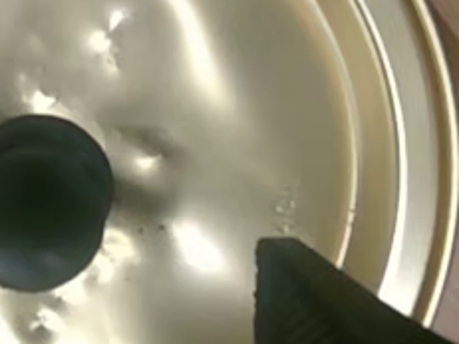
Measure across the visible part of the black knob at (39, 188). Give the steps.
Physical size ≈ 3.2 cm
Edges: (35, 293), (42, 114)
Apparent size = sqrt((42 - 35)^2 + (293 - 114)^2) = 179 px
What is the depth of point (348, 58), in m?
0.160
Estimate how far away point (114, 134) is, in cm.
15.1
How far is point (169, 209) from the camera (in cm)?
15.5
